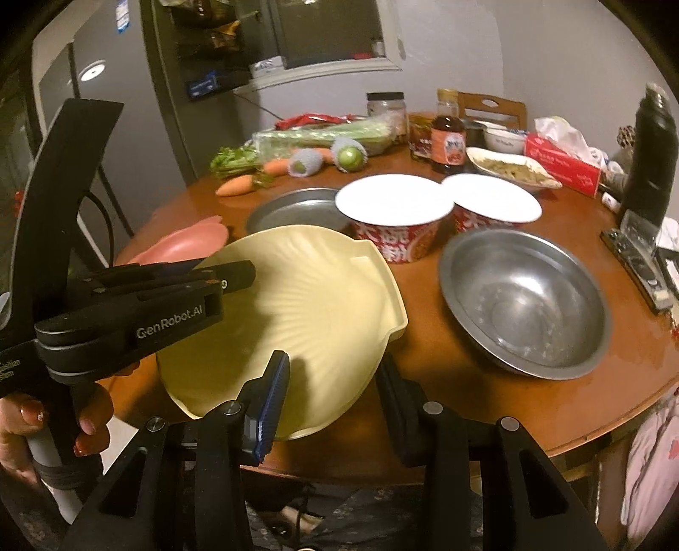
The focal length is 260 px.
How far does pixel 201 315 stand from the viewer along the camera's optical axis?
3.86 inches

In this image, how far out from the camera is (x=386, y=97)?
479 millimetres

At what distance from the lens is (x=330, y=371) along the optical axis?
0.135 m

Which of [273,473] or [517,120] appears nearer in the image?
[273,473]

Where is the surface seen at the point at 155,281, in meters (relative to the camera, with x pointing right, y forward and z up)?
(-0.079, 0.096, 0.004)

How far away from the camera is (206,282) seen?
104 mm

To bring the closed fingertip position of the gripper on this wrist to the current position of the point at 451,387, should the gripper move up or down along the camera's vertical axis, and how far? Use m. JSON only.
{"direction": "down", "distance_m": 0.026}

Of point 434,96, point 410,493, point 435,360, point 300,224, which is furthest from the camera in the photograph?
point 434,96

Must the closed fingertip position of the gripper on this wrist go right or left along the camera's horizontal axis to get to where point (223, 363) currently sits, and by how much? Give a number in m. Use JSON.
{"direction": "left", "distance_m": 0.069}

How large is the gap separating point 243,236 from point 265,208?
1.92 inches

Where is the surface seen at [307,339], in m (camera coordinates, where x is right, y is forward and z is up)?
(-0.016, 0.153, -0.029)

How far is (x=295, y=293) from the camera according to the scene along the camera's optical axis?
0.177 meters

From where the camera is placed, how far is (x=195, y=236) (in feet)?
0.994

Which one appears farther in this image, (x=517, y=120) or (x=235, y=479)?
(x=517, y=120)

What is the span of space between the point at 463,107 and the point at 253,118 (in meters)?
1.116

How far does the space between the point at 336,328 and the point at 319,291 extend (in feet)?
0.108

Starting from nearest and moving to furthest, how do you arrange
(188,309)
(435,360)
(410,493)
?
(188,309) < (435,360) < (410,493)

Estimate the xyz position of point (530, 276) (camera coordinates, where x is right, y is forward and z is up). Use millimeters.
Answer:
(173, 185, 12)

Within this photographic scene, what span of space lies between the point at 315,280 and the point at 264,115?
146.6 cm

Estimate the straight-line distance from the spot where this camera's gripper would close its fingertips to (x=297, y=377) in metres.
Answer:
0.025

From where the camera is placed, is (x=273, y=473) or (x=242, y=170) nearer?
(x=273, y=473)

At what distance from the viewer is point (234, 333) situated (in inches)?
6.31

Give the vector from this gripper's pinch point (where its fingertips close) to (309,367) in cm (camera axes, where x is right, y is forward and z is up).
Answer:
(-1.5, 1.1, -0.6)

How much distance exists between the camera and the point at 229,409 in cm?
7.5

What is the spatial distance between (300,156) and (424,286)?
344mm

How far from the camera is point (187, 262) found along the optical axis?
0.537ft

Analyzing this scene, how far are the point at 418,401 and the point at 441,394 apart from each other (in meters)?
0.081
